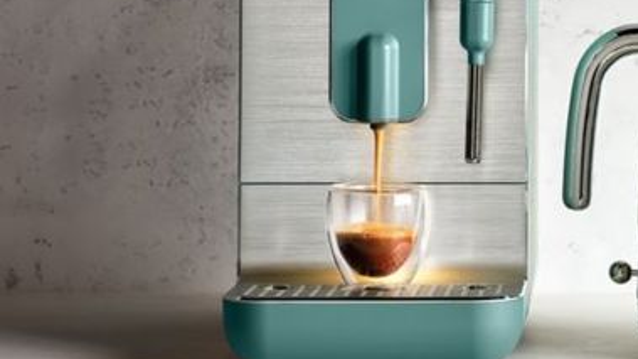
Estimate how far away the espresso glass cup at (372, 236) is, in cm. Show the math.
Opposite edges: (376, 186), (376, 287)
Physical size ~ 6.2 cm
Size in the image = 287 - 186 = 101 px
Focal length ~ 2750 px
Distance = focal length * physical size / size in the image = 2750 * 6.2 / 101 = 168.8 cm
